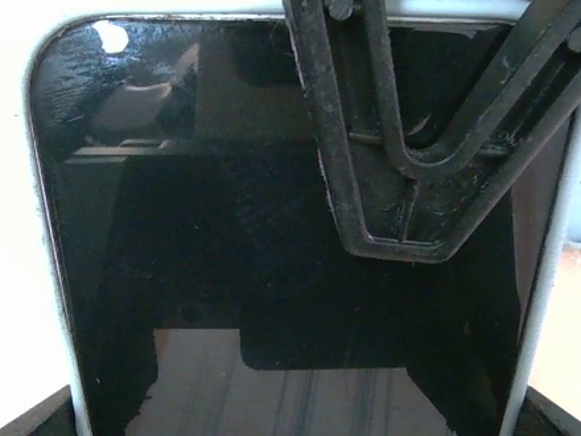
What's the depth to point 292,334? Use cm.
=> approximately 8.1 centimetres
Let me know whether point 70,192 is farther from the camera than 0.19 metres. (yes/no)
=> no
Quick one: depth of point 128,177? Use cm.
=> approximately 7.6 centimetres
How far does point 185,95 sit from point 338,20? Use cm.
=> approximately 2.5 centimetres
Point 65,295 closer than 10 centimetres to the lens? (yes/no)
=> yes
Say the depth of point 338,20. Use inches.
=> approximately 2.4 inches
